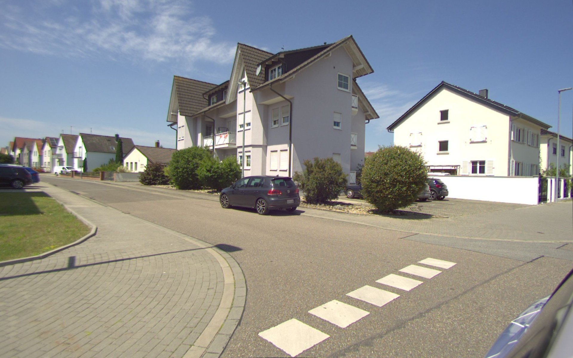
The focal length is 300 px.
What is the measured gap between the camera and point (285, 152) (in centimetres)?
1957

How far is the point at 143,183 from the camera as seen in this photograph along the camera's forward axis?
2952 centimetres

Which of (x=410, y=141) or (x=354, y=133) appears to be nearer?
(x=354, y=133)

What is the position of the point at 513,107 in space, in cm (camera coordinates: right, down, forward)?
(1840, -523, 2365)

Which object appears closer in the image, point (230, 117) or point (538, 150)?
point (230, 117)

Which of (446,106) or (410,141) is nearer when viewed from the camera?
(446,106)

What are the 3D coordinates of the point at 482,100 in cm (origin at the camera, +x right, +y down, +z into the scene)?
(1725, -622, 2562)

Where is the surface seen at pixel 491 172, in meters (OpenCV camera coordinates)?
(17.52, -0.21, 24.90)

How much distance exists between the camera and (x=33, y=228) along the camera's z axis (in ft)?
23.9

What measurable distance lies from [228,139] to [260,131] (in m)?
4.22

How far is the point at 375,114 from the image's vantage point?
84.9 ft

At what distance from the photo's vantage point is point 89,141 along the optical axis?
190 ft

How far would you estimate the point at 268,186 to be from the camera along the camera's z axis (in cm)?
1116

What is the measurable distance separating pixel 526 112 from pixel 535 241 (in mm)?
21925

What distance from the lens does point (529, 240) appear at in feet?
24.6

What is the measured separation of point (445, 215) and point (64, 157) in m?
75.8

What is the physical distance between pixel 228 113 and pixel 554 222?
21.3 meters

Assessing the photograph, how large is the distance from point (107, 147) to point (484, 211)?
63663 mm

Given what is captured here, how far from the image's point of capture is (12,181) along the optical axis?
19274mm

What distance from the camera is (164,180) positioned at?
99.3ft

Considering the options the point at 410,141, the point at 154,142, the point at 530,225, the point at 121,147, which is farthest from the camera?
the point at 121,147

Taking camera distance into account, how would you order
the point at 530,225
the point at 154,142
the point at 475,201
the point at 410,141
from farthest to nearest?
1. the point at 154,142
2. the point at 410,141
3. the point at 475,201
4. the point at 530,225

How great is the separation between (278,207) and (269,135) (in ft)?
35.2
